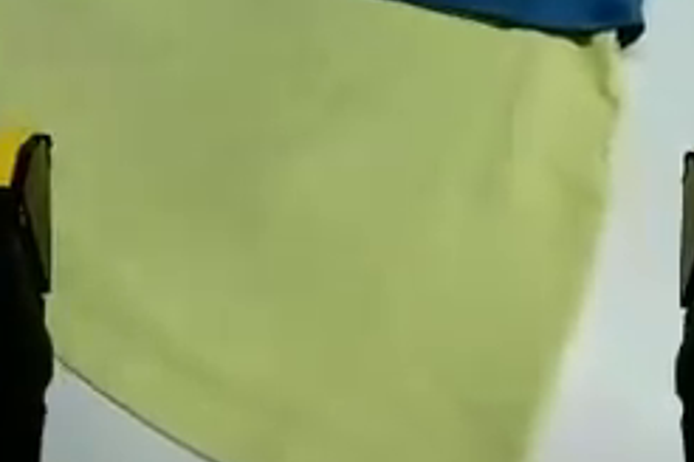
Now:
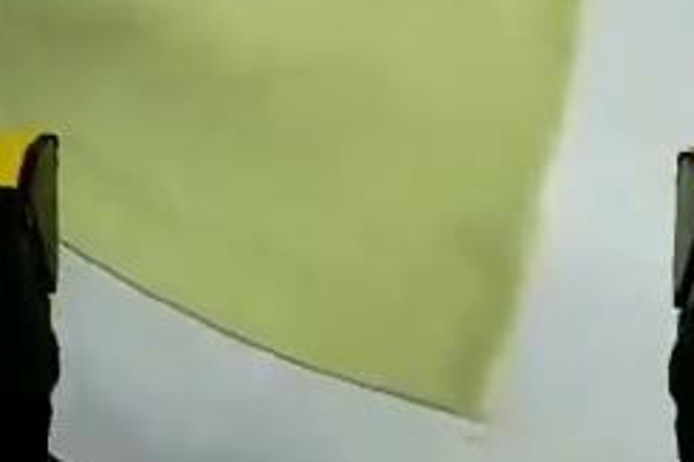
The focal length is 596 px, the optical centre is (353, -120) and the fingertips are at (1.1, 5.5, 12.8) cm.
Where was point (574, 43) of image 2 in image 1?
[593, 250]
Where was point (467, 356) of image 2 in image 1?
out of view
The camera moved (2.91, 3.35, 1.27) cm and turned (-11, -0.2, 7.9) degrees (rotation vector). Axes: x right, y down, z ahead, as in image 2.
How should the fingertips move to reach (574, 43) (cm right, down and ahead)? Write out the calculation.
Match in image 1: (593, 250)
Lens distortion: too large to triangulate
Depth ≈ 18.6 cm
Right of the camera ≈ 7.4 cm
Down from the camera ≈ 5.5 cm
From the fingertips = (right, down, depth) - fingertips = (7.4, 5.5, 18.6) - (1.1, 5.5, 12.8) = (6.3, 0.0, 5.8) cm
Between the fingers? no
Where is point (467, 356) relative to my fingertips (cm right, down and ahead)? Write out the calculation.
Match in image 1: out of view, so can't triangulate
Depth ≈ 11.8 cm
Right of the camera ≈ 3.0 cm
Down from the camera ≈ 12.6 cm
From the fingertips = (right, down, depth) - fingertips = (3.0, 12.6, 11.8) - (1.1, 5.5, 12.8) = (1.9, 7.1, -1.0) cm
Between the fingers? no
